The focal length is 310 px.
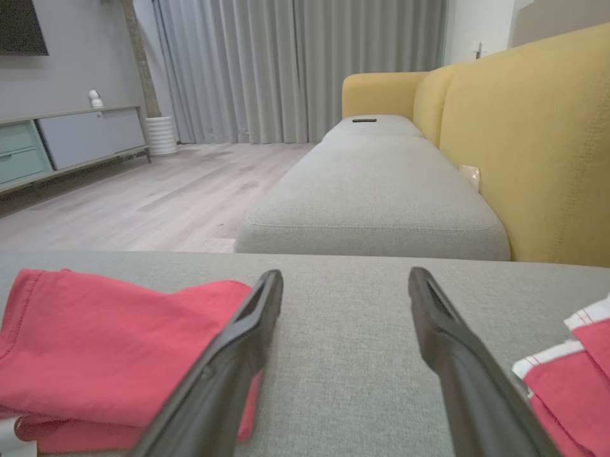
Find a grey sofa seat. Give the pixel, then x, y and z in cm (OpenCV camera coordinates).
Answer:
[372, 197], at (14.5, -6.7, 66.5)

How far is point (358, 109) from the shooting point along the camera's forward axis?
2.753 metres

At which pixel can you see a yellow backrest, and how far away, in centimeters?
[582, 127], 41.7 centimeters

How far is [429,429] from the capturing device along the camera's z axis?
0.570ft

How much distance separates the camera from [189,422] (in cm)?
5.8

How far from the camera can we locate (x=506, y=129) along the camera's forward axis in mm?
660

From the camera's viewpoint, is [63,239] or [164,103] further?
[164,103]

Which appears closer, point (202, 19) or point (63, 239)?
point (63, 239)

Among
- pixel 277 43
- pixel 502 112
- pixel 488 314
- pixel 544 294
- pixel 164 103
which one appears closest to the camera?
pixel 488 314

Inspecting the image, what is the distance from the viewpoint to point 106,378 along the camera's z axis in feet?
0.656

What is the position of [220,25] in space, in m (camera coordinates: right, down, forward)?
(-0.877, -2.125, 3.522)

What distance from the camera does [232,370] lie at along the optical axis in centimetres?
7.2

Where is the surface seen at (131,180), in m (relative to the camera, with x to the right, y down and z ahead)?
(-1.275, -0.350, 2.494)

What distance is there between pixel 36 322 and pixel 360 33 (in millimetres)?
3723

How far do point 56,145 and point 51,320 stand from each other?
96.58 inches

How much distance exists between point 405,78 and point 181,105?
2.661 meters

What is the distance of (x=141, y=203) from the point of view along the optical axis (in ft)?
6.447

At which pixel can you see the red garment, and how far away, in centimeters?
(100, 355), 21.7 centimeters

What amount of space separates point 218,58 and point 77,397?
4058mm

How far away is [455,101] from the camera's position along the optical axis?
1186mm
